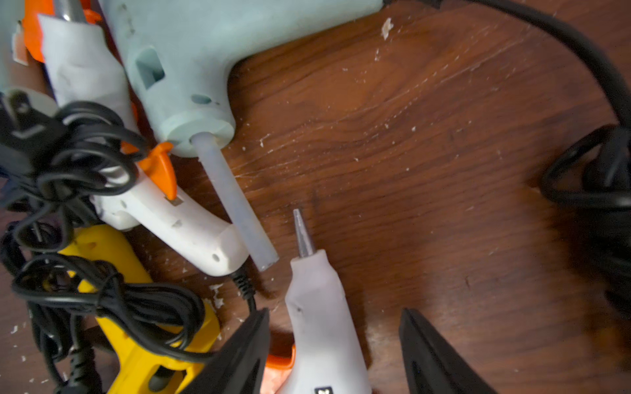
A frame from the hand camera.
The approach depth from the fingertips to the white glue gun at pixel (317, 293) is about 19 mm.
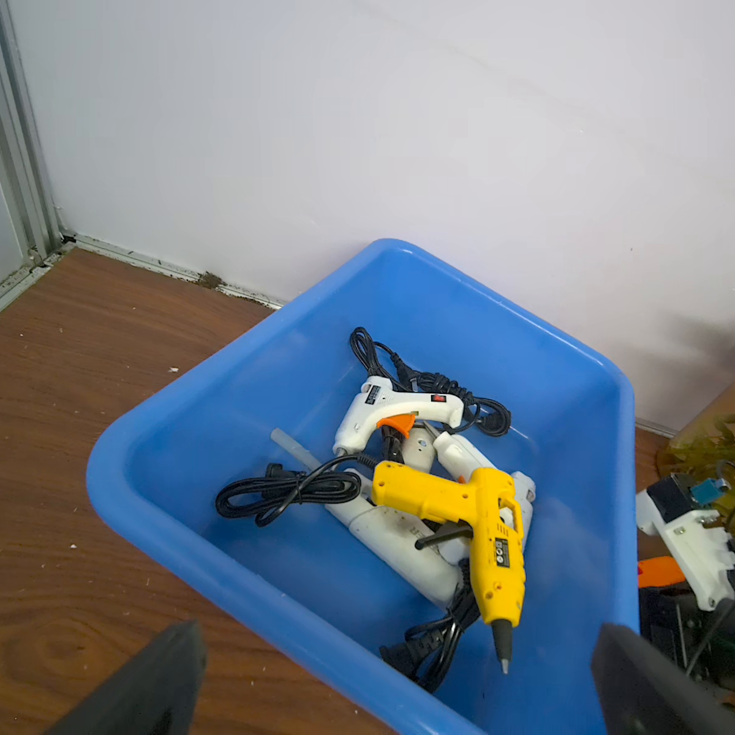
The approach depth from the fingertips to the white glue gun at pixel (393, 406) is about 288 mm.
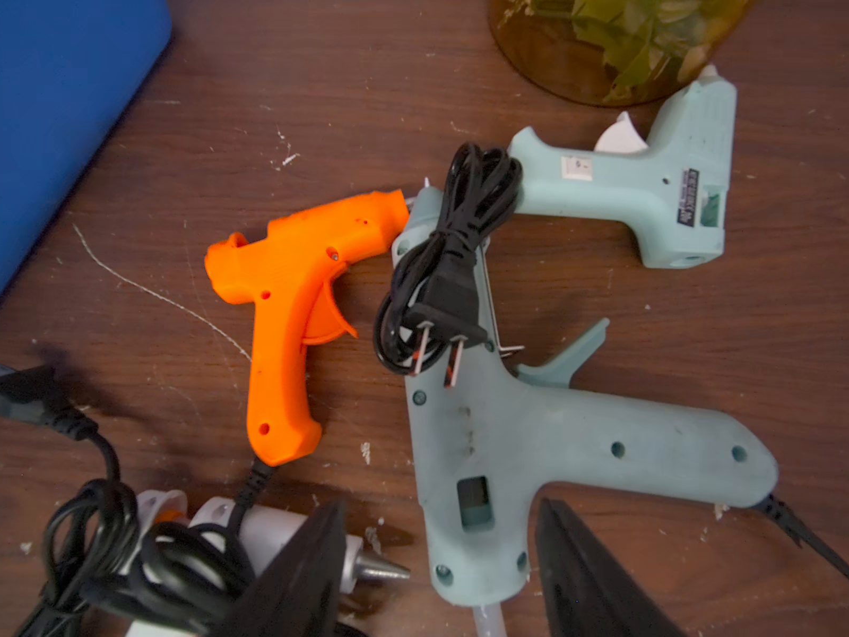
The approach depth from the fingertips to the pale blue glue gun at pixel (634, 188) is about 120 mm.
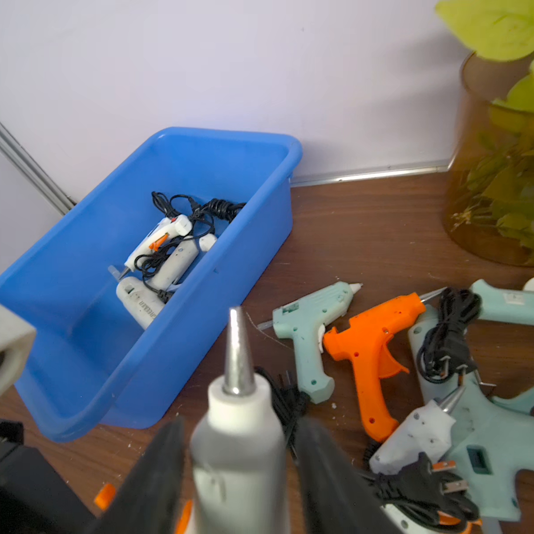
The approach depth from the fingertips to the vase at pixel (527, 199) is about 206 mm.
